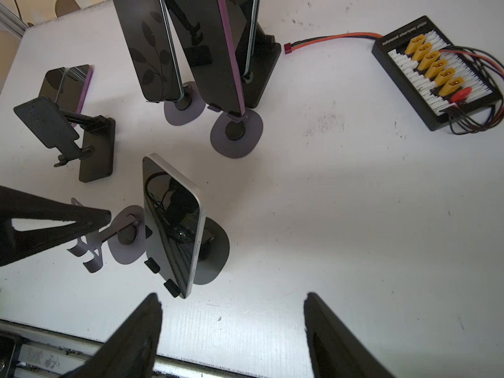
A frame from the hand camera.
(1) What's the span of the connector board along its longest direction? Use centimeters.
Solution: About 13.7 cm.
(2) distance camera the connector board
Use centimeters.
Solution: About 25.3 cm.
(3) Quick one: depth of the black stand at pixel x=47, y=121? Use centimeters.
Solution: About 32.6 cm.
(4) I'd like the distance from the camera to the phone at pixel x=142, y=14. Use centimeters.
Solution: About 26.7 cm.
